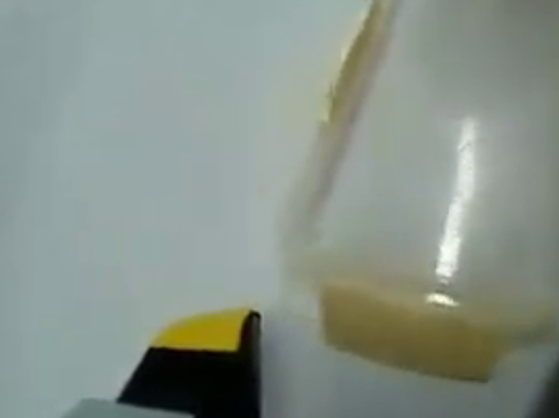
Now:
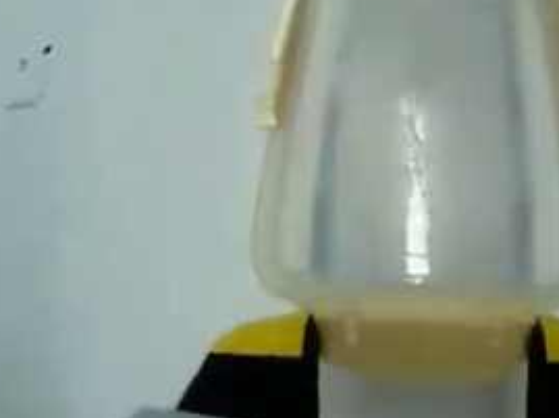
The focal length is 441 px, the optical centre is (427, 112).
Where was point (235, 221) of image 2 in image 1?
[264, 80]
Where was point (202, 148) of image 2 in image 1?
[250, 11]
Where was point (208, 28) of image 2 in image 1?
out of view
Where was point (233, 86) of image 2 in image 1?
out of view
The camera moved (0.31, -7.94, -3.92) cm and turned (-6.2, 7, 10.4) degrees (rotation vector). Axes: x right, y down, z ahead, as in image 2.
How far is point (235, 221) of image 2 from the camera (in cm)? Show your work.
Same point in image 1: (264, 80)
Lens distortion: too large to triangulate
Depth ≈ 22.2 cm
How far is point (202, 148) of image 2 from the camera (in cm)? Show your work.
Same point in image 1: (250, 11)
Lens distortion: too large to triangulate
Depth ≈ 24.1 cm
